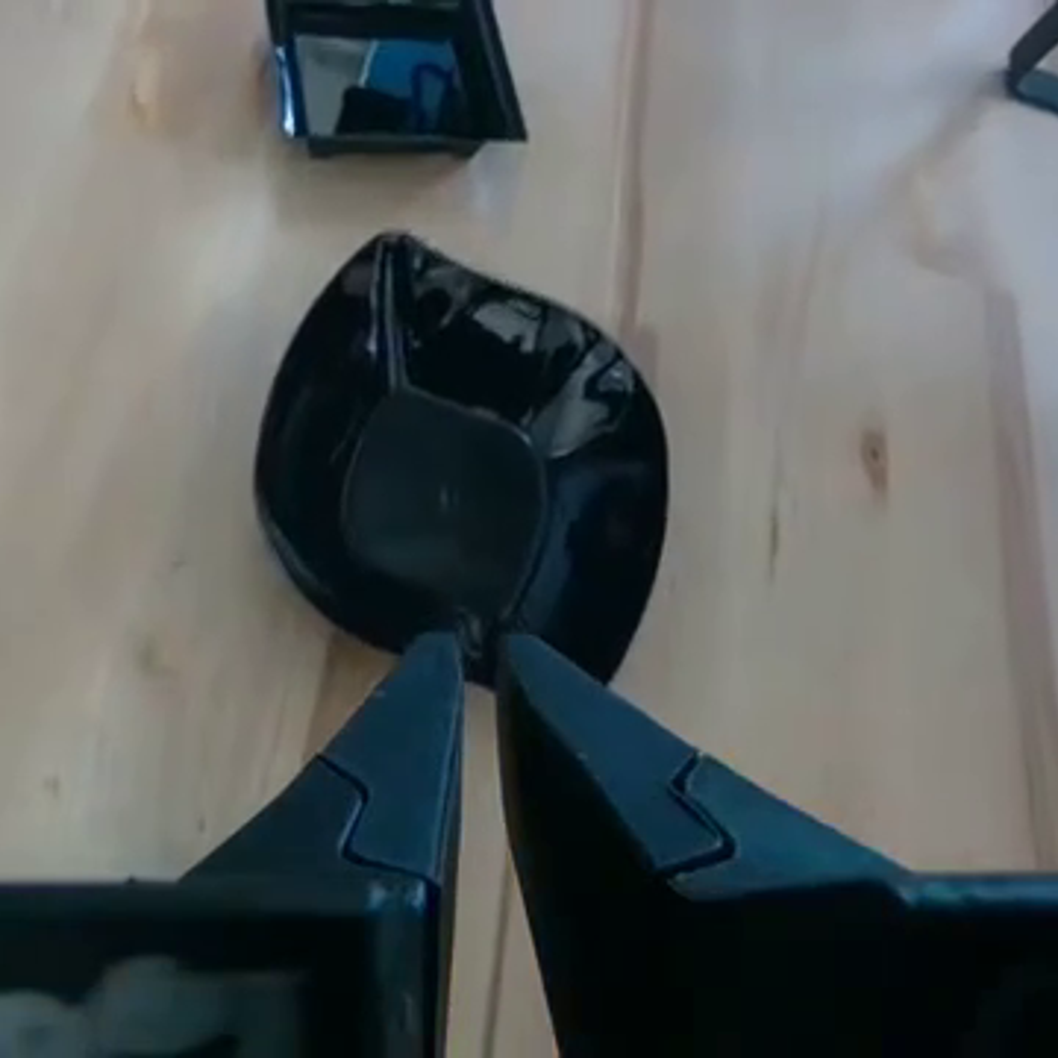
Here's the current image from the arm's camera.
width (the glossy black plate at x=459, y=459) ... 0.09 meters
the glossy black plate at x=459, y=459 depth (from camera) ... 0.21 meters
